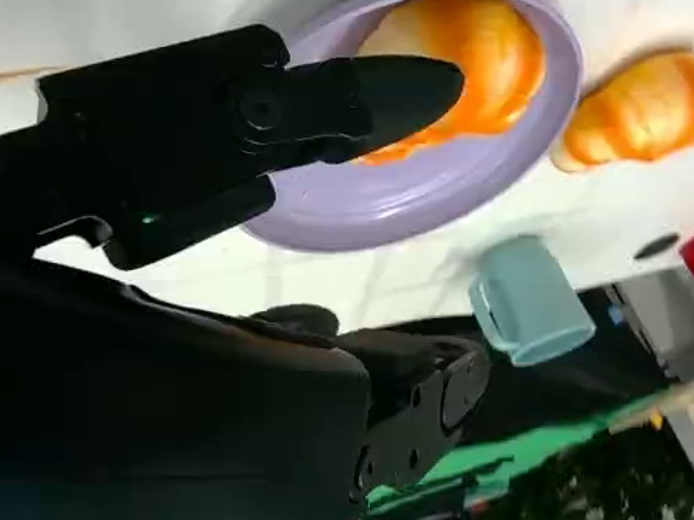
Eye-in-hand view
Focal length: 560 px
Estimate how far from the lens the plate at pixel (396,198) is.
=> 35.6 cm
Seen from the camera, which is farther off, the plated bun at pixel (474,51) or the mug at pixel (531,299)?
=> the mug
From where this photo was taken, how far away is the spot at (562,37)?
=> 24.4 cm
depth from camera for the spot at (467,152)
=> 33.6 cm
Compute the norm of the vector from the spot at (616,515) to the plate at pixel (396,198).
=> 455.9 cm
What depth does the camera see the spot at (663,375) at?
=> 109.2 cm
